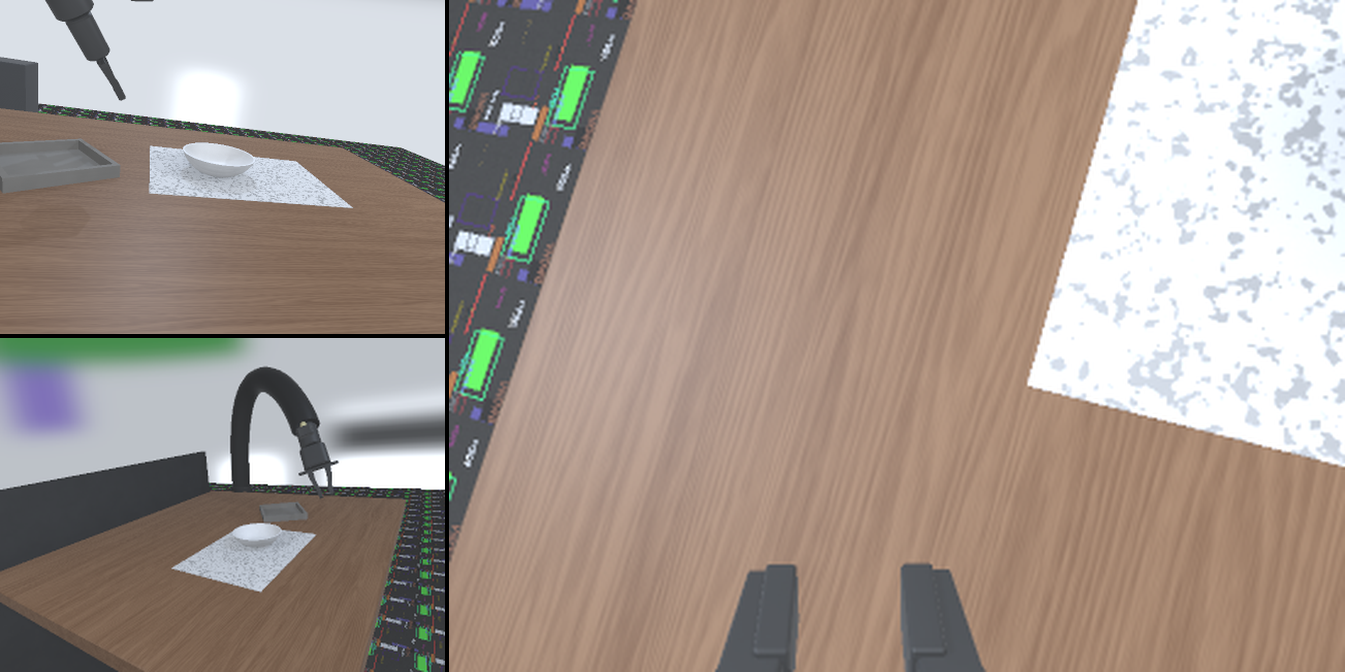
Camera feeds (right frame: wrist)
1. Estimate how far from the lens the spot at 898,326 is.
24.8 cm
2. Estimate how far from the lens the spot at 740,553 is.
24.2 cm
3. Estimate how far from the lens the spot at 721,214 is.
27.1 cm
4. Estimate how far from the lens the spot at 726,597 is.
24.0 cm
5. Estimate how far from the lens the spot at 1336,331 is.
22.1 cm
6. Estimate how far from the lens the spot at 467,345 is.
130.5 cm
